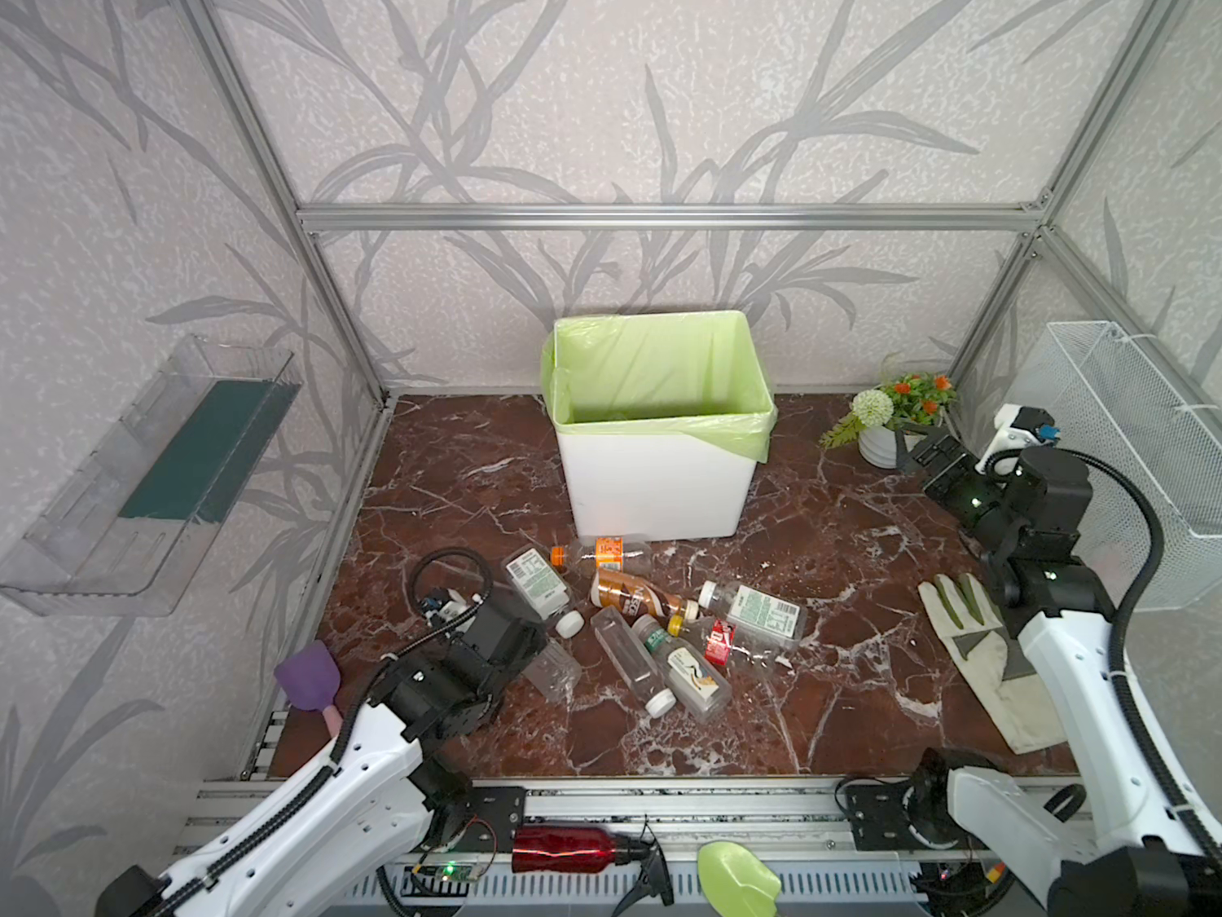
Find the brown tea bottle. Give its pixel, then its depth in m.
(610, 588), 0.894 m
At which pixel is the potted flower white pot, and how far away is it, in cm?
(880, 420), 100.3 cm
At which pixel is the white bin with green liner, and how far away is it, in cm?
(665, 421), 76.8 cm
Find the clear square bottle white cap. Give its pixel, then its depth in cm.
(631, 660), 81.4 cm
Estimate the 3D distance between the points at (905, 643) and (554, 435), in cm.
61.2
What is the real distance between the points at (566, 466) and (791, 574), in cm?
42.0
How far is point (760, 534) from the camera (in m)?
1.030
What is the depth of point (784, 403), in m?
1.239
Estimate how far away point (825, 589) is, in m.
0.965
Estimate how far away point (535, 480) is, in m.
1.103
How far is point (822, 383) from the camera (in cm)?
129.1
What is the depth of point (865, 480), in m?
1.106
